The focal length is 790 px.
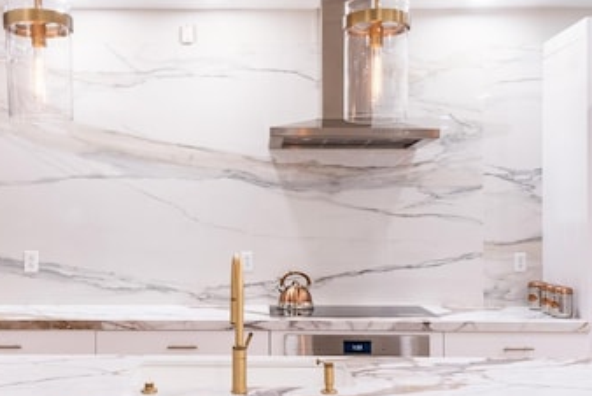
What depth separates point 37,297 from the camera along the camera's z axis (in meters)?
4.25

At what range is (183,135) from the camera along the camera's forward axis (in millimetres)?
4314

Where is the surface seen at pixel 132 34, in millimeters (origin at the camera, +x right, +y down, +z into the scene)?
(-895, -892, 4330)

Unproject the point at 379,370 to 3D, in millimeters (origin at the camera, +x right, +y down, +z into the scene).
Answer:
(237, 491, 2225)

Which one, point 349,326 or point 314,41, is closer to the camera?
point 349,326

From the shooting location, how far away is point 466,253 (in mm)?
4315

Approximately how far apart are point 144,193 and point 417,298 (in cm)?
160

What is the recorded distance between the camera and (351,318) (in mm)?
3702

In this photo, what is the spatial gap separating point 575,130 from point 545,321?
0.93 meters

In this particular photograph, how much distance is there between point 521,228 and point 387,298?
823mm

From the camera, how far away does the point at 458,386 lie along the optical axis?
2026 mm

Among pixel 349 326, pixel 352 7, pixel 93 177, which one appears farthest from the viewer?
pixel 93 177

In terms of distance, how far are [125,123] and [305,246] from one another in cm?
119

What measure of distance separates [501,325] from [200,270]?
162 centimetres

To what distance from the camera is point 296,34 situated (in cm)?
434

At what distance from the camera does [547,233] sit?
4.22 meters

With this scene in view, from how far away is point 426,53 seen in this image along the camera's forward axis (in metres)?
4.36

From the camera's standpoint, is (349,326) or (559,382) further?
(349,326)

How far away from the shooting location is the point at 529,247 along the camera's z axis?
431cm

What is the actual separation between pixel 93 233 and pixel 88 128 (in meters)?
0.57

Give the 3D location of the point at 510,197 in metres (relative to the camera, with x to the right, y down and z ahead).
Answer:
(1.17, 0.00, 4.32)

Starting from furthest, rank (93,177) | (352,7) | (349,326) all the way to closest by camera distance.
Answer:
1. (93,177)
2. (349,326)
3. (352,7)

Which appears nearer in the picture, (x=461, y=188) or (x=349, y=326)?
(x=349, y=326)
